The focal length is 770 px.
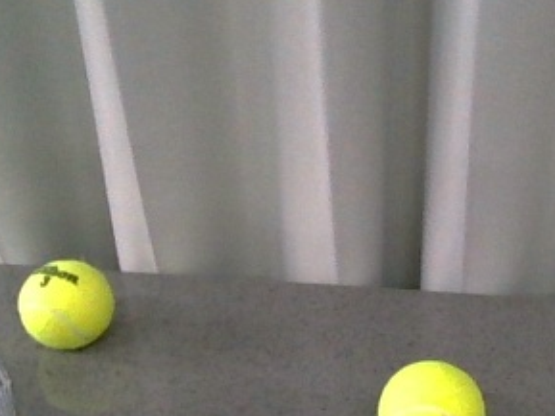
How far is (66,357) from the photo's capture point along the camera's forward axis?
617 mm

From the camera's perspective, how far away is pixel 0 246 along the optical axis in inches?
29.98

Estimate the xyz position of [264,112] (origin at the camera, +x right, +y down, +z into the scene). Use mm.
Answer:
(-9, -79, 659)

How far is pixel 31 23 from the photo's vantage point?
684 mm

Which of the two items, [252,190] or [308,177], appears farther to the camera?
[252,190]

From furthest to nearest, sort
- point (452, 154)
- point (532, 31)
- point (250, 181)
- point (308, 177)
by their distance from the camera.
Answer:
point (250, 181) > point (308, 177) > point (452, 154) > point (532, 31)

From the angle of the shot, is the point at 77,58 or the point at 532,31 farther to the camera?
the point at 77,58

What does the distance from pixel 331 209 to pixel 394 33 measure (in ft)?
0.51

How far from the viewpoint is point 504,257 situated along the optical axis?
25.87 inches

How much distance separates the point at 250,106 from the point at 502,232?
0.788 feet

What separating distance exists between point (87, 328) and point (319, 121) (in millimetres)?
243

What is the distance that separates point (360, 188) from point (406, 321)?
12.0 cm

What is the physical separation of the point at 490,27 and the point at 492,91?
1.92 inches

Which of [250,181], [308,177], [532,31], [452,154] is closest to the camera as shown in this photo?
[532,31]

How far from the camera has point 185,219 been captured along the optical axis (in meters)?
0.71

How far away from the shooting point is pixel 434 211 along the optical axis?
0.65m

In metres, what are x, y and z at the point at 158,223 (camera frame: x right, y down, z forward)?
(-0.105, 0.015, 0.709)

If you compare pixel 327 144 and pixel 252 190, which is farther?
pixel 252 190

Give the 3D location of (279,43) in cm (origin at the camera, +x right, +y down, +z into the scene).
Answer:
(0.3, -12.7, 61.4)

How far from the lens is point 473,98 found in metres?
0.58

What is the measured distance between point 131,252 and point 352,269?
0.21 metres

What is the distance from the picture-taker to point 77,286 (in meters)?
0.60

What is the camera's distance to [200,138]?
0.68m
